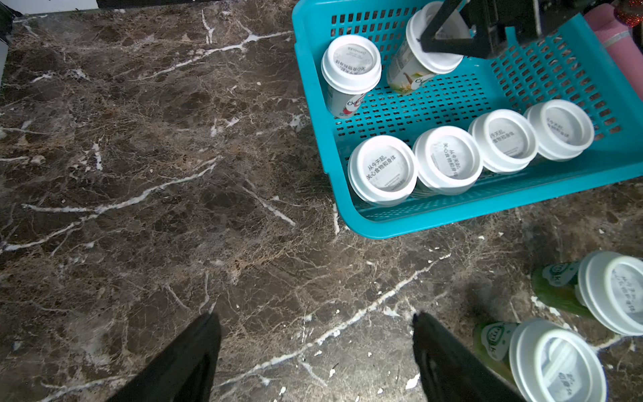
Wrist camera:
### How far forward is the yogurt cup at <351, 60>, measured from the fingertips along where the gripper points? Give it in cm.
Estimated 24.9cm.

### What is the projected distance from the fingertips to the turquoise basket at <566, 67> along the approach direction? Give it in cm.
About 25.8cm.

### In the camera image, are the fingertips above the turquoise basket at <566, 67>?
No.

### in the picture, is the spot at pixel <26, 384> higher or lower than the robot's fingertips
The spot at pixel <26, 384> is lower in the picture.

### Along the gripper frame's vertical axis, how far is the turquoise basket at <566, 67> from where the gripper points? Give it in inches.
You'd move 3.7in up.

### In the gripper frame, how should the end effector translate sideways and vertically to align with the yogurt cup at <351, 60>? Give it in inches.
Go 1.7in right and 4.0in up.

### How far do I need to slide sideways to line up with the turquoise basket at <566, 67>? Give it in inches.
12.4in right or so.

